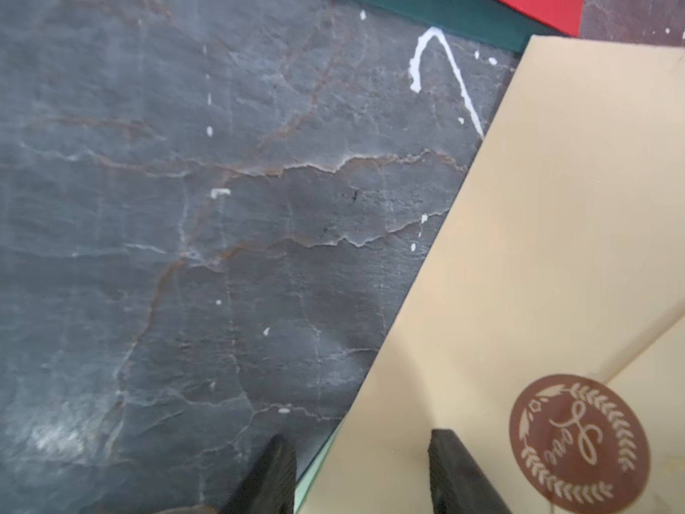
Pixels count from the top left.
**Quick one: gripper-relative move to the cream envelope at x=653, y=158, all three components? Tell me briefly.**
0.096 metres right, 0.068 metres up and 0.050 metres forward, relative to the hand.

